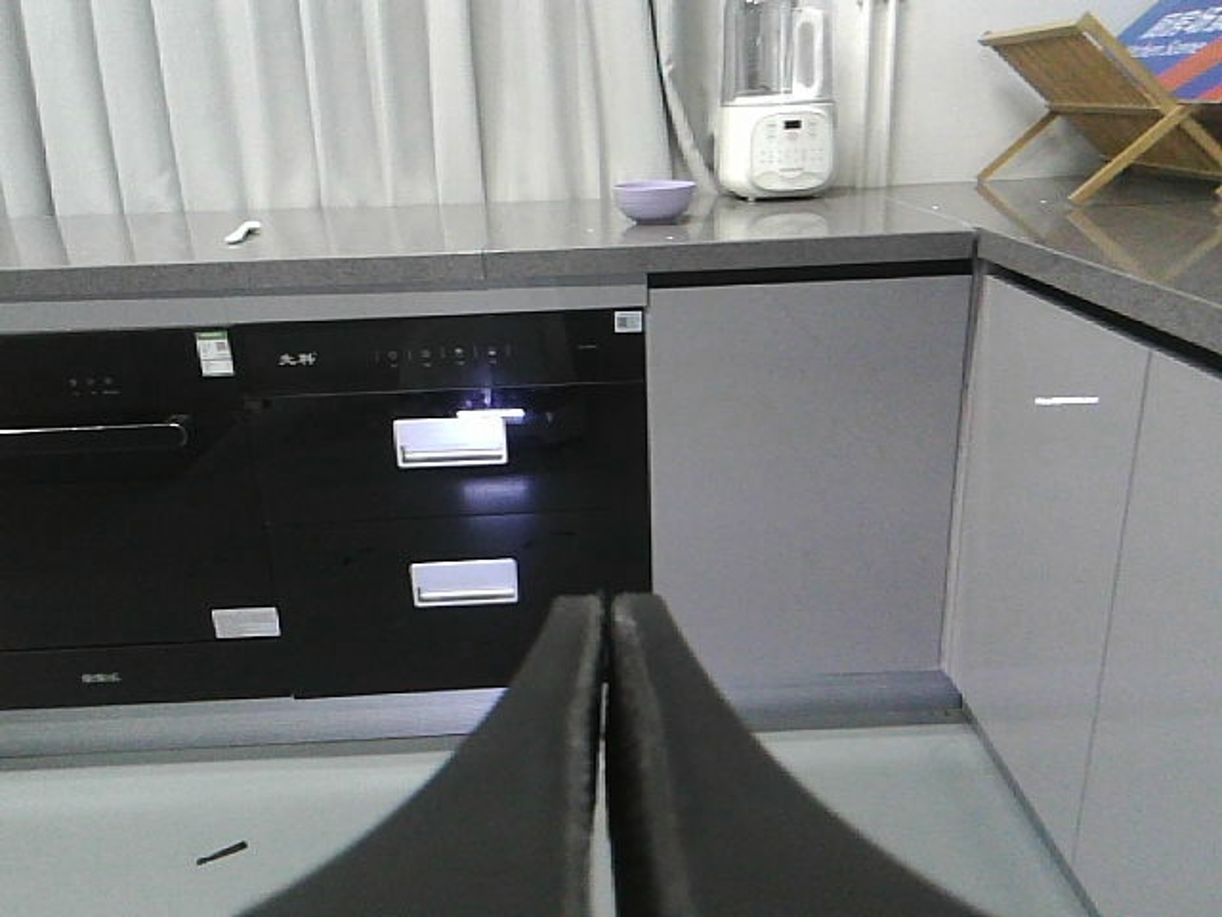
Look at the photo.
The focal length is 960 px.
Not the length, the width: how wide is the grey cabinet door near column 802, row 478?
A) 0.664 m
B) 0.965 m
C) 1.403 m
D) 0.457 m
D)
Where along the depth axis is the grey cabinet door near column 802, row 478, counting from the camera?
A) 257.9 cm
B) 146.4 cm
B)
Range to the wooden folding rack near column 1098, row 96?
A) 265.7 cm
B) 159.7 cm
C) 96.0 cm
B)
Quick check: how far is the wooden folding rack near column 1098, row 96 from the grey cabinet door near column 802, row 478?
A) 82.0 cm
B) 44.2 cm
A)
